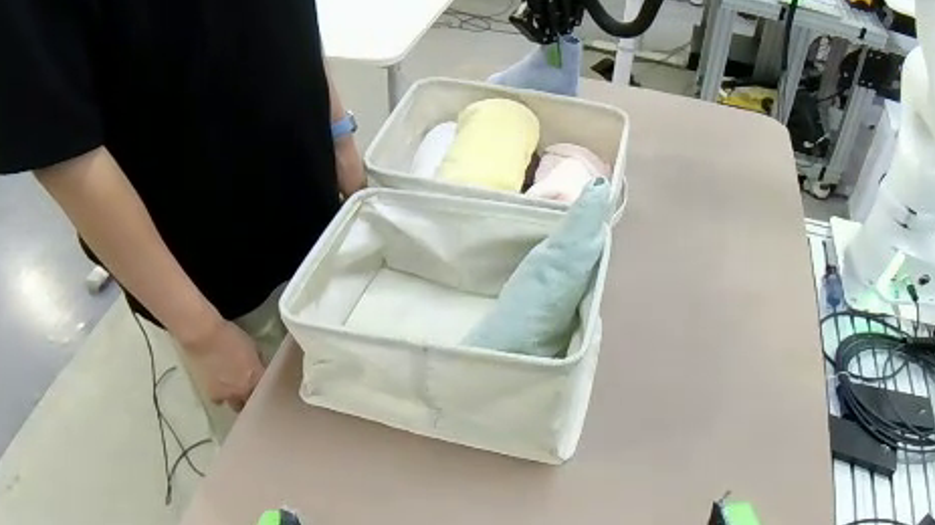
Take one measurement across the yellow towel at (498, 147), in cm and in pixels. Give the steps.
Physical size: about 9.3 cm
Edges: (457, 132), (529, 159)
Apparent size = sqrt((529 - 457)^2 + (159 - 132)^2) = 77 px
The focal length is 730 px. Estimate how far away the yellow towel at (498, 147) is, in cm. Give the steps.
Depth = focal length * physical size / apparent size = 730 * 9.3 / 77 = 88.2 cm
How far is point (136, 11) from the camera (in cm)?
56.7
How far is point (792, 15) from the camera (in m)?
2.07
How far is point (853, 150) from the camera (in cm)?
248.2
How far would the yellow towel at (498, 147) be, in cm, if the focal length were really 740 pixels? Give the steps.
Depth = focal length * physical size / apparent size = 740 * 9.3 / 77 = 89.4 cm
